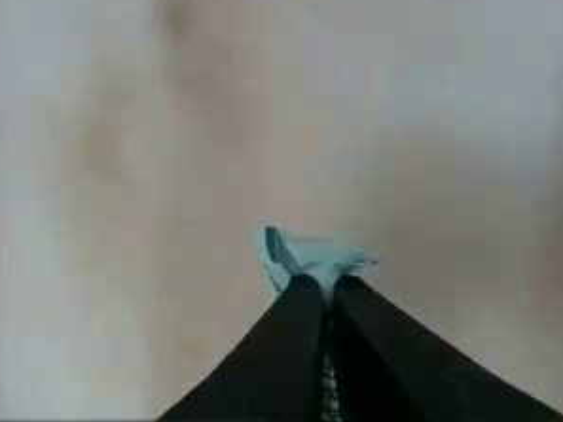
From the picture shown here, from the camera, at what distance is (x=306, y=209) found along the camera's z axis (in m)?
0.128

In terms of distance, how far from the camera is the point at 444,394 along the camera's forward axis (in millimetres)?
65

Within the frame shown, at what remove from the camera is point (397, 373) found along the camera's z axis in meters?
0.070

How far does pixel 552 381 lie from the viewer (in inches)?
4.38

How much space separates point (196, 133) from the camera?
0.138 meters

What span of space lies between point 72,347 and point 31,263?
0.026 m

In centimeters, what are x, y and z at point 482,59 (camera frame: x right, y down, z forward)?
(3.5, -2.6, 10.6)

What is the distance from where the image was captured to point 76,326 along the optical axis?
17.0 centimetres

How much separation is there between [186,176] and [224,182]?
0.011m

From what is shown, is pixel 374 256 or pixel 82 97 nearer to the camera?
pixel 374 256

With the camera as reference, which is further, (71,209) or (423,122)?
(71,209)

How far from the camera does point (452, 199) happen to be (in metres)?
0.113

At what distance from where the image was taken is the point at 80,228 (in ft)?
0.530

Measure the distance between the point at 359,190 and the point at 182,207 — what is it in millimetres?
44

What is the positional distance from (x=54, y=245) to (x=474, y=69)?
119 millimetres

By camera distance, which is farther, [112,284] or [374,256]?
[112,284]

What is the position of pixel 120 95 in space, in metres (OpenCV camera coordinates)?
(-0.039, -0.028, 0.146)
